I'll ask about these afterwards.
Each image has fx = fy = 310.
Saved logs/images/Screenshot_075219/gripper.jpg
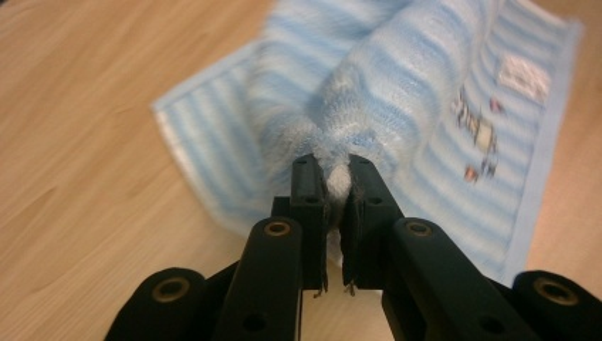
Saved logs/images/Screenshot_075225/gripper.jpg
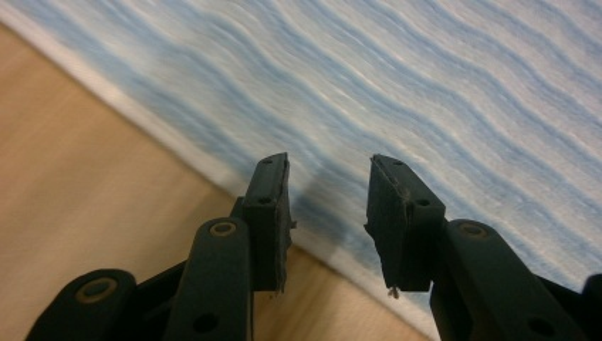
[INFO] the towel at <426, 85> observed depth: 15 cm
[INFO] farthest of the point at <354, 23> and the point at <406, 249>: The point at <354, 23>
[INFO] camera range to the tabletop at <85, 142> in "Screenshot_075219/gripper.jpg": 25 cm
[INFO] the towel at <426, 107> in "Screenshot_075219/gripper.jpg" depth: 18 cm
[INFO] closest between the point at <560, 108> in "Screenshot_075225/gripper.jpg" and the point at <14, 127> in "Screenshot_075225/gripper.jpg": The point at <14, 127> in "Screenshot_075225/gripper.jpg"
